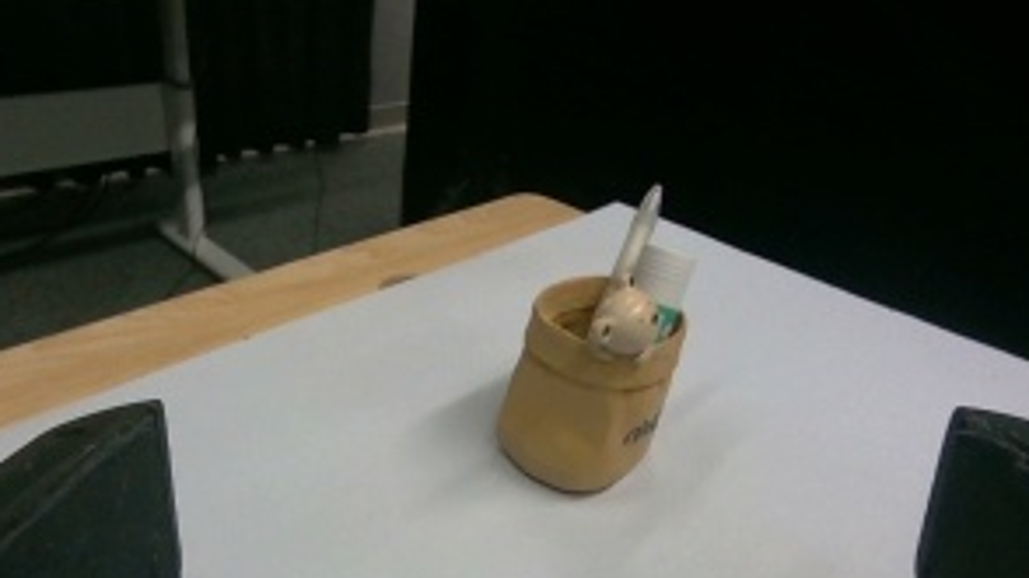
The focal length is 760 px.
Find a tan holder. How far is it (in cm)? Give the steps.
Pixel: (582, 408)
Edge pixels: (518, 362), (658, 408)
Size in pixels = sqrt((658 - 518)^2 + (408 - 362)^2) = 147 px
Real size ≈ 6.7 cm
Distance = focal length * real size / size in pixels = 760 * 6.7 / 147 = 34.6 cm
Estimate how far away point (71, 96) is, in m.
1.54
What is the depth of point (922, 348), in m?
0.53
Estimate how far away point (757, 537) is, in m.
0.35
